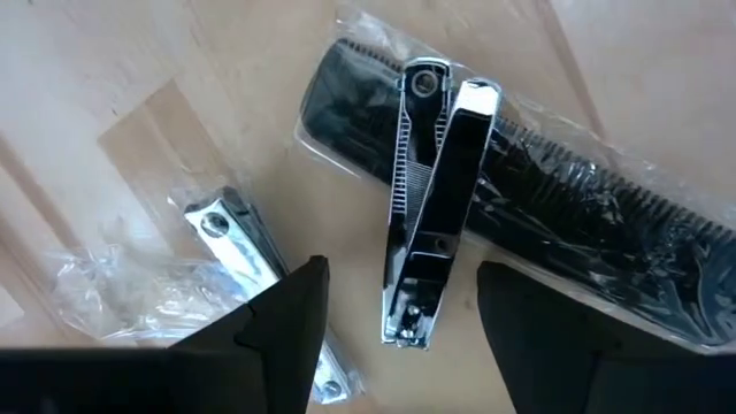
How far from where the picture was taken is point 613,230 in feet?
0.280

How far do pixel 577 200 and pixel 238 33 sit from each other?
8.9 centimetres

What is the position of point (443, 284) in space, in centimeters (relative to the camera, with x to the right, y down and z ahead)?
(1.9, 1.9, 9.3)

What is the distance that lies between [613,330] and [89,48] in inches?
5.40

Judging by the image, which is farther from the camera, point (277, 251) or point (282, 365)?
point (277, 251)

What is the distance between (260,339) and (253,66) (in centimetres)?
6.5

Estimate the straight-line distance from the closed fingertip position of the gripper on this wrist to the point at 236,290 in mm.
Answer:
51

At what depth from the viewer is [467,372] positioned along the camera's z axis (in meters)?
0.109

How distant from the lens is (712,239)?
0.082 m

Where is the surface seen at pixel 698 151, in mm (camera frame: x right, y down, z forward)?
(70, -12, 78)

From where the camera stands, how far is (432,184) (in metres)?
0.083

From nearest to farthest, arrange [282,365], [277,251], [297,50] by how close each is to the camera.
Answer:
[282,365] < [297,50] < [277,251]

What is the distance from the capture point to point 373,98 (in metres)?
0.087

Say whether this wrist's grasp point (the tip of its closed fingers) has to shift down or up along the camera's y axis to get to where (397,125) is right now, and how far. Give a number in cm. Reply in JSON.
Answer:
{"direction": "up", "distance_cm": 3.8}

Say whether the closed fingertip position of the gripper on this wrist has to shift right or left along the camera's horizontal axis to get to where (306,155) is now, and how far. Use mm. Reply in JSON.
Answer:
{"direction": "left", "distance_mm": 26}

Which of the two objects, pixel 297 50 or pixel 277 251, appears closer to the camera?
pixel 297 50

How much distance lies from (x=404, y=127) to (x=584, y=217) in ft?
0.153

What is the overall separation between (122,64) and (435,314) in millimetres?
106

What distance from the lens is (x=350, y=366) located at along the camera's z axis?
0.117 meters

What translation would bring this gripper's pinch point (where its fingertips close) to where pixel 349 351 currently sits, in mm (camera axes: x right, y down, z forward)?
(-16, 26, 6)

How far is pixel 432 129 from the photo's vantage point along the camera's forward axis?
3.27 inches

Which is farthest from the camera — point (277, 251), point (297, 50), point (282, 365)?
point (277, 251)

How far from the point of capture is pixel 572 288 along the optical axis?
9.2cm

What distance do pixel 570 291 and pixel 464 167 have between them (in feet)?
0.144

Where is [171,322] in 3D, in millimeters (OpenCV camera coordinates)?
(-67, 39, 126)

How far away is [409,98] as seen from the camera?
8.2cm

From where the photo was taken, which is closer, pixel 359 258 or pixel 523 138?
pixel 523 138
